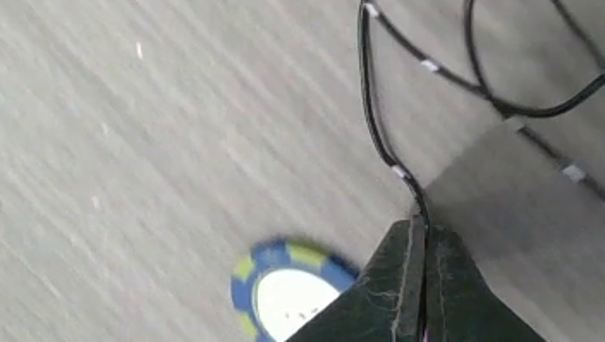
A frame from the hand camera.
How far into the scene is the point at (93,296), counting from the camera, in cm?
Around 21.7 centimetres.
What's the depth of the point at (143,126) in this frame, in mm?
About 174 millimetres from the camera.
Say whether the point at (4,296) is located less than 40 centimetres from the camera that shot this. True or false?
True.
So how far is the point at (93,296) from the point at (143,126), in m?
Estimated: 0.066 metres.
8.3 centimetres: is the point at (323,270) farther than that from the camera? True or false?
True.
